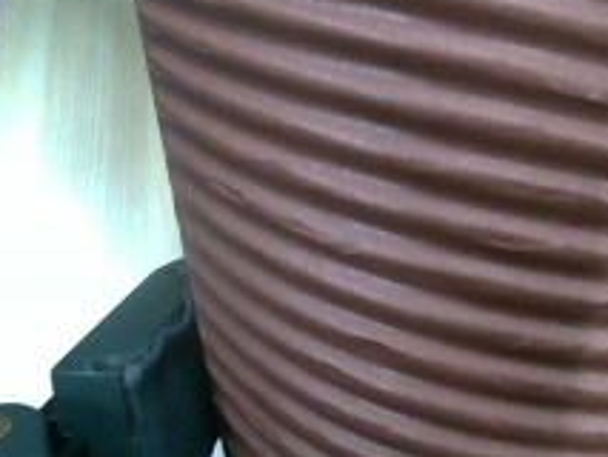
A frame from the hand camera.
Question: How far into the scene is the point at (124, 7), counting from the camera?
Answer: Approx. 11.7 inches.

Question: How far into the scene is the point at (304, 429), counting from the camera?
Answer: Approx. 2.4 inches.

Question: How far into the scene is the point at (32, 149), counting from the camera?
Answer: Approx. 10.3 inches.

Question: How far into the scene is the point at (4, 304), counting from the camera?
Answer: Approx. 8.9 inches.

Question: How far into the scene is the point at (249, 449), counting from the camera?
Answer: Approx. 2.7 inches.

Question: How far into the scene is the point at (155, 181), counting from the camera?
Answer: Approx. 9.5 inches.

